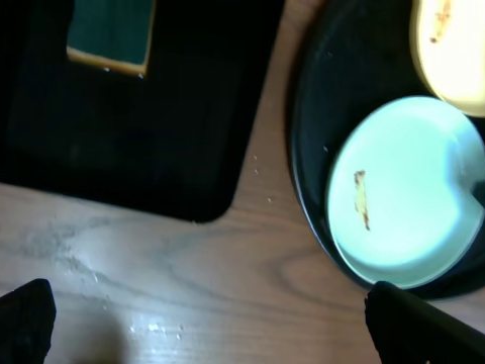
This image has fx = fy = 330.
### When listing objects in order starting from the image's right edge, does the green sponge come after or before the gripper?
after

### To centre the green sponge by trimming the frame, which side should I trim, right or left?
right

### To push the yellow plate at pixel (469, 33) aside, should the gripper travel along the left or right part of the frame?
right

